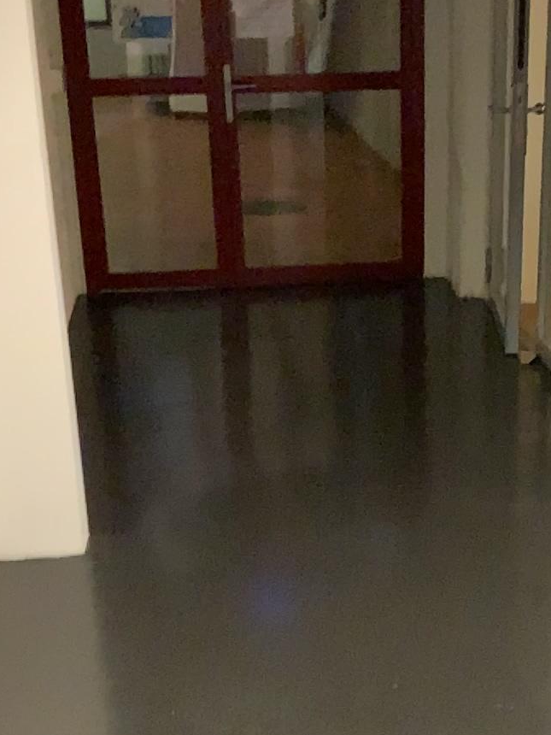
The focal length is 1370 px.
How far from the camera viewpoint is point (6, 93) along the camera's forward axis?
12.0 ft

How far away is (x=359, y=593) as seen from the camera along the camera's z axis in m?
3.63

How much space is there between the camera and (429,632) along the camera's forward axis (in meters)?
3.39

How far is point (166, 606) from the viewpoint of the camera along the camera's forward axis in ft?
11.9

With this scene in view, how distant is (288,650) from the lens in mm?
3346

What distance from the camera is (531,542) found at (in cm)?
389

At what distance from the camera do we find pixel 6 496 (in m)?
3.93

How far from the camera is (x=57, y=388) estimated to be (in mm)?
3975

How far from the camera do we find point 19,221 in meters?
3.79
